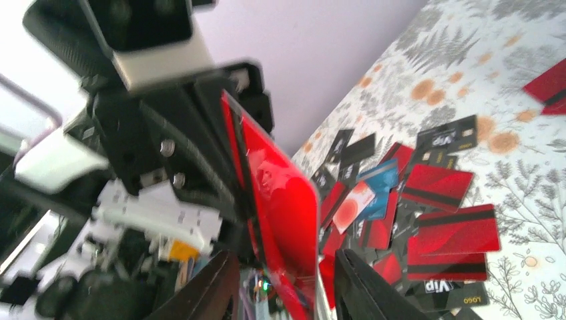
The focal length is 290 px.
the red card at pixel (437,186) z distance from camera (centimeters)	37.4
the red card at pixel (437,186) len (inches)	3.2
